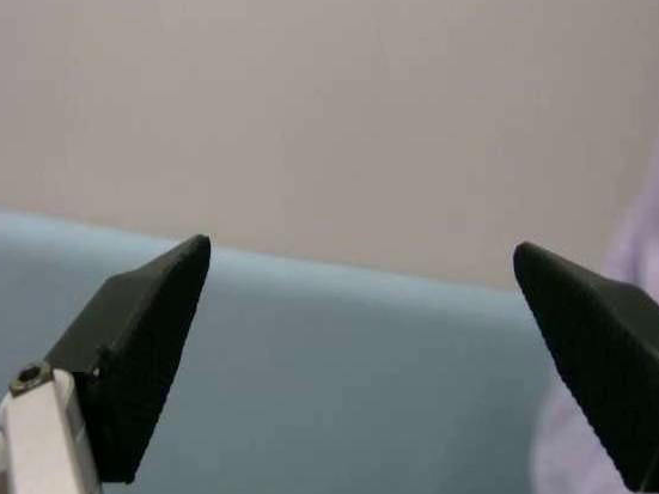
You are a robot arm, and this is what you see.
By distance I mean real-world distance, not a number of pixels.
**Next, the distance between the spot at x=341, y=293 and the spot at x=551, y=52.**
It's about 0.538 m.

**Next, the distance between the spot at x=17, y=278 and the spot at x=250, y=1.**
It's about 0.526 m.

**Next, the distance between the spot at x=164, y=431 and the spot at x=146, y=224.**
It's about 0.296 m.

